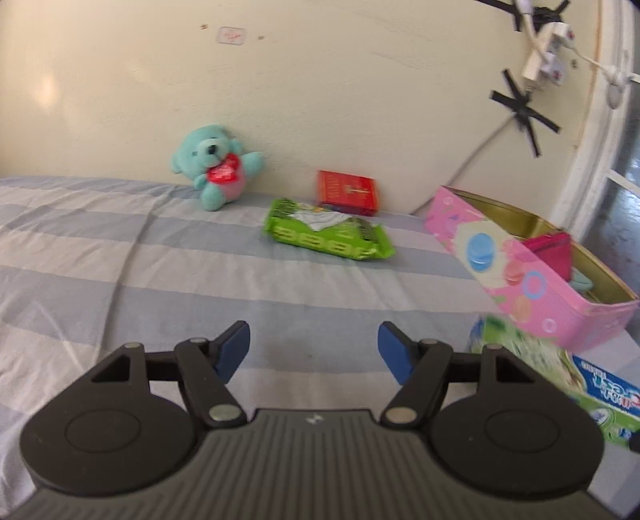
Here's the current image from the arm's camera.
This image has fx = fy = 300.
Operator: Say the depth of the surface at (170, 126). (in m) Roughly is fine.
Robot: 0.34 meters.
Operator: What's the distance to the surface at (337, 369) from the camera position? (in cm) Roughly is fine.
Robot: 17 centimeters.
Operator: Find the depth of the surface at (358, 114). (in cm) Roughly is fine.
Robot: 37 centimeters.
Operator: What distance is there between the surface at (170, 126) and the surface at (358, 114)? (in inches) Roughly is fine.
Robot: 10 inches.
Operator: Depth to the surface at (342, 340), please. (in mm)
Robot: 194 millimeters.
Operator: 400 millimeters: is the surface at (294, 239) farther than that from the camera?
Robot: No.
